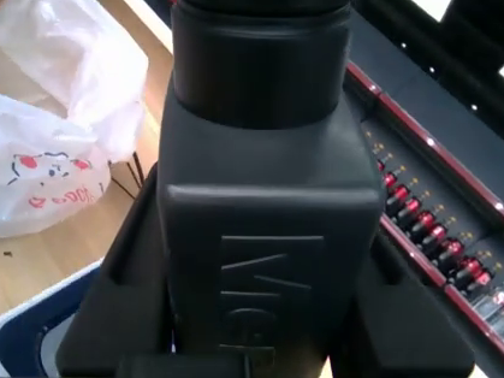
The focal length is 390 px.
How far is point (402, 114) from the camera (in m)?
2.188
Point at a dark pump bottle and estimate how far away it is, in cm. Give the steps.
Location: (270, 195)
Endpoints: (158, 173), (379, 173)
Apparent size = 379 − 158 = 221 px
Real size ≈ 3.5 cm
Distance = focal length × real size / apparent size = 390 × 3.5 / 221 = 6.2 cm
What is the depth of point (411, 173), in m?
2.260
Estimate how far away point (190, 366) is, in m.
0.060
